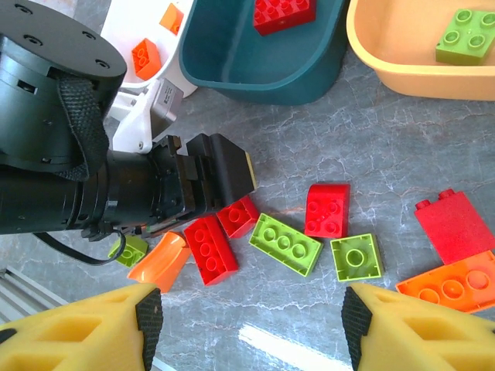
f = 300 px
How far is the fingertip position from the lime square @ (356, 256)? Answer in a sentence. The lime square @ (356, 256) is located 161 mm from the end effector's fingertips.
